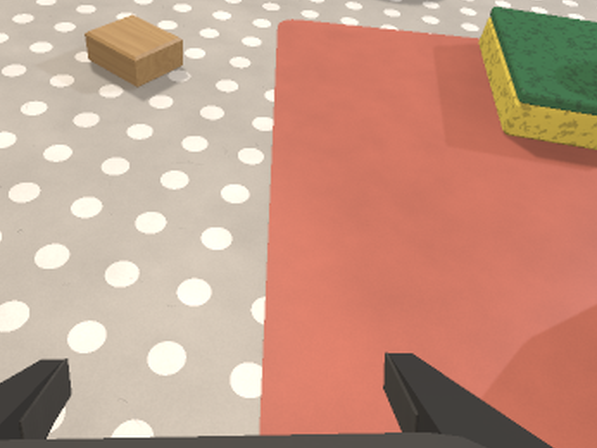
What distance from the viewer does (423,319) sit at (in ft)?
0.662

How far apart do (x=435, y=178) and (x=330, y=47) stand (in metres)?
0.133

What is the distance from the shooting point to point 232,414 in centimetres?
16.5

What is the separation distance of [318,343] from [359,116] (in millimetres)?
149

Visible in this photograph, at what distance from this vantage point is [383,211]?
241 mm

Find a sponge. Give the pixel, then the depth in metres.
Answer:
(566, 83), 0.292 metres

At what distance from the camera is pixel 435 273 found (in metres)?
0.219

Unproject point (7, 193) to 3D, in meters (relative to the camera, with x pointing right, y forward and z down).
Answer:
(-0.124, 0.217, -0.013)

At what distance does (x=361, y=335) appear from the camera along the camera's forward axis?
19.3cm

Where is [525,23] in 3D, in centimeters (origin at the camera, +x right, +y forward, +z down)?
(14.3, 34.3, -12.7)

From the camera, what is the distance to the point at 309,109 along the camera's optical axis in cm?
29.2

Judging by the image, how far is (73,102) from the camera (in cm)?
26.8

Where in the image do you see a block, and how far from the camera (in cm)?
(135, 50), 27.6 cm

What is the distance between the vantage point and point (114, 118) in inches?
10.38
